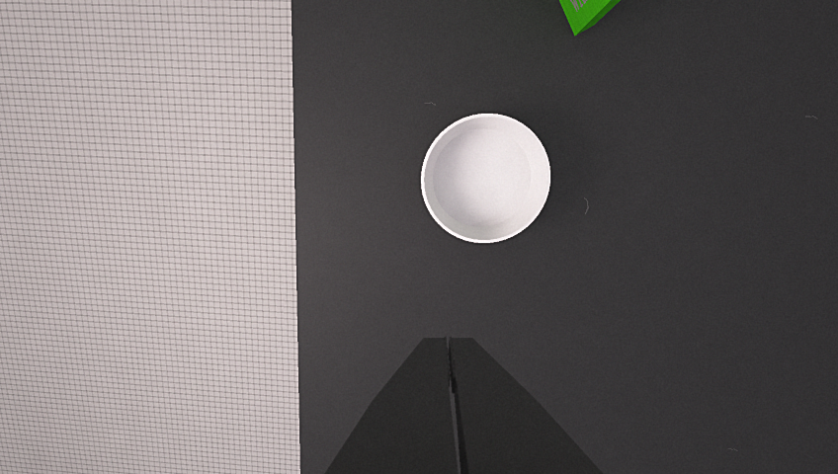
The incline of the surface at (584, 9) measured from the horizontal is 90°.
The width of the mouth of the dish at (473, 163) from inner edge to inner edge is 9.1 centimeters.
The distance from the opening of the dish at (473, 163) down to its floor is 2.8 centimeters.
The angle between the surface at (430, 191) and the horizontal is 77°.
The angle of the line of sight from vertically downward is 12°.
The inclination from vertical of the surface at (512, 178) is 90°.
